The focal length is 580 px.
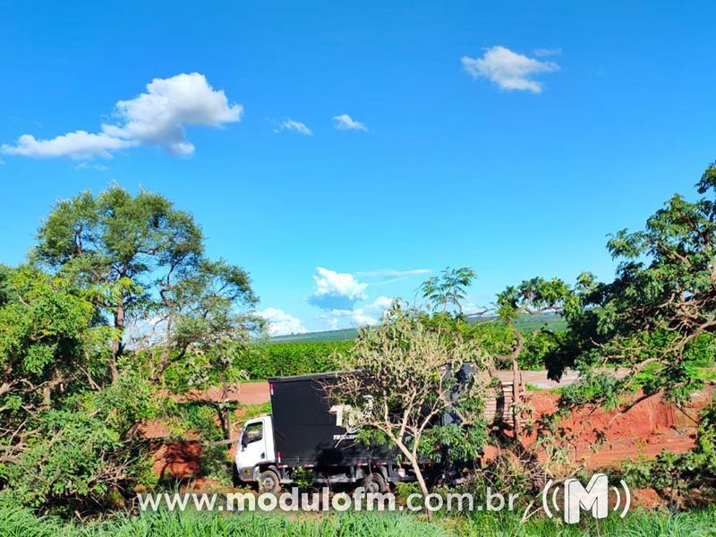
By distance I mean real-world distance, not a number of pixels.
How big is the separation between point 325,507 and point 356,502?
1172 mm

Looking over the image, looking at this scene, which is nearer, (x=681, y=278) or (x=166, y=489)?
(x=681, y=278)

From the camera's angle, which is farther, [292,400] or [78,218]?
[78,218]

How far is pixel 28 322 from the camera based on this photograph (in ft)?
28.9

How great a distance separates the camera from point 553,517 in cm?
828

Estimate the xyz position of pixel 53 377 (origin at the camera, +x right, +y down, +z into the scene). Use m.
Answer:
(-5.27, 1.88, 10.00)

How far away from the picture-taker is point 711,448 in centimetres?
910

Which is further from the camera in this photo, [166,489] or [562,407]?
[166,489]

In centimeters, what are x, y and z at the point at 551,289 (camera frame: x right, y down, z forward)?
(394, 43, 1175)

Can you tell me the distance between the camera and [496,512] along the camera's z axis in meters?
9.19

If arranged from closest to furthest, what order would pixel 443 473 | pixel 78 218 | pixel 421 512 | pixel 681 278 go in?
pixel 681 278, pixel 421 512, pixel 443 473, pixel 78 218

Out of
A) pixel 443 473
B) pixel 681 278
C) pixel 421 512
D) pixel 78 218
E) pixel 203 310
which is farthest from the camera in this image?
pixel 78 218

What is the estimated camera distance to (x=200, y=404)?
15531 mm

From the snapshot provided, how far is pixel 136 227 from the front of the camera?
27.7 m

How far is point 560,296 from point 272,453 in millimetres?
8953

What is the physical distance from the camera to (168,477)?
55.3 feet

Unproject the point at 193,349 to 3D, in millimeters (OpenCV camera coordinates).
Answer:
(-3923, 1935, 13820)

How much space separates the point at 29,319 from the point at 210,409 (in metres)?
7.84

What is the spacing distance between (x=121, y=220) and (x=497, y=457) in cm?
2214

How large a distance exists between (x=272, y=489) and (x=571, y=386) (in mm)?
9523

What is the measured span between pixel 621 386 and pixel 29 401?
9.75 m

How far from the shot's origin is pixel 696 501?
1019cm

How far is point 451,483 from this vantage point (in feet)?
42.1
